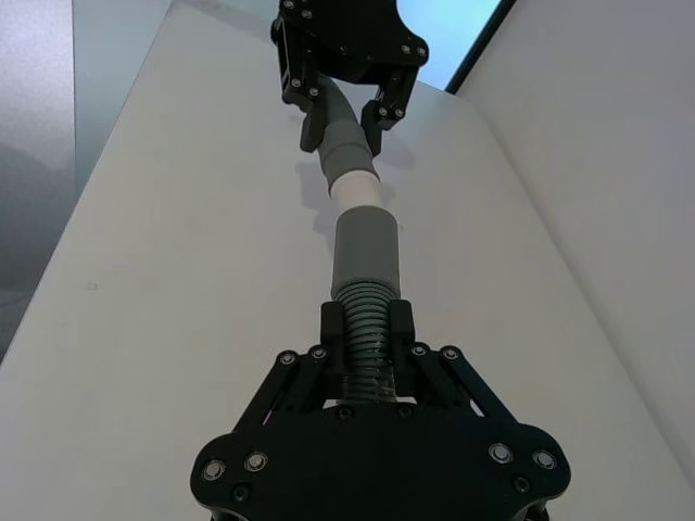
### I want to know how far the spot at (112, 360) is from the camera. Use a full sentence.
The distance from the camera to the spot at (112, 360) is 24.1 cm.

### I want to know how far the spot at (47, 199) is from the camera. Use a full sentence.
The distance from the camera to the spot at (47, 199) is 106.6 cm.

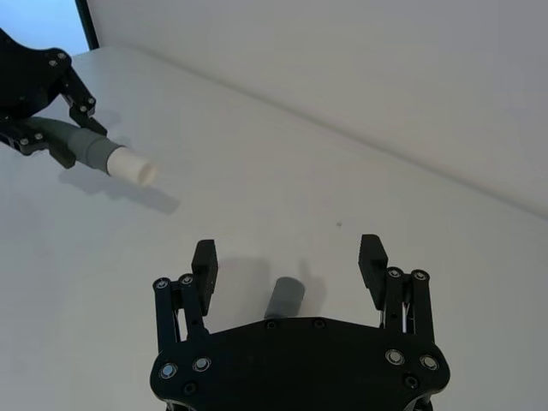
### I want to know how far the spot at (409, 205) is from the camera. Use a full sentence.
The distance from the camera to the spot at (409, 205) is 38.1 cm.

### I want to know how far the spot at (333, 285) is from the camera. Use a full sentence.
The distance from the camera to the spot at (333, 285) is 31.4 cm.

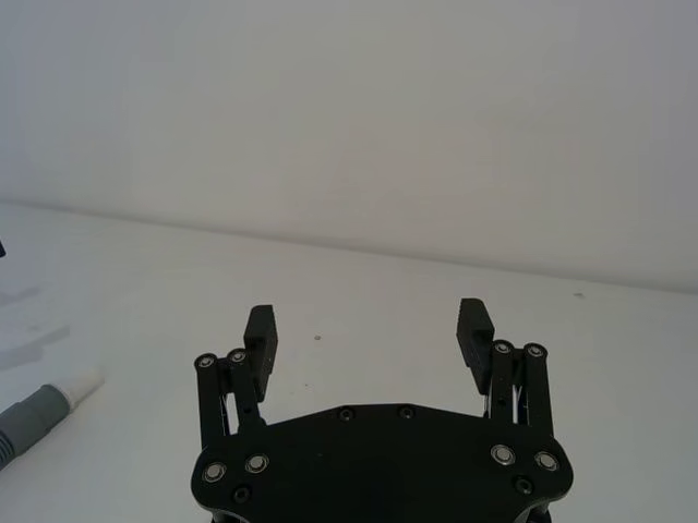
### I want to know how far the spot at (118, 22) is from the camera. Use a full sentence.
The distance from the camera to the spot at (118, 22) is 41.3 cm.

### I want to know how far the spot at (534, 179) is from the camera. Use a full sentence.
The distance from the camera to the spot at (534, 179) is 40.0 cm.

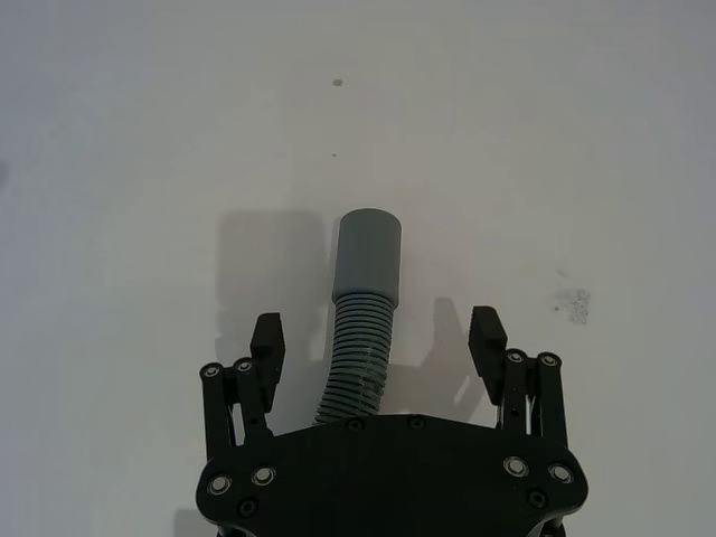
### I want to know how far the spot at (528, 204) is from the camera. Use a full sentence.
The distance from the camera to the spot at (528, 204) is 20.3 cm.

### I want to know how far the spot at (554, 175) is from the camera. Use a full sentence.
The distance from the camera to the spot at (554, 175) is 20.9 cm.

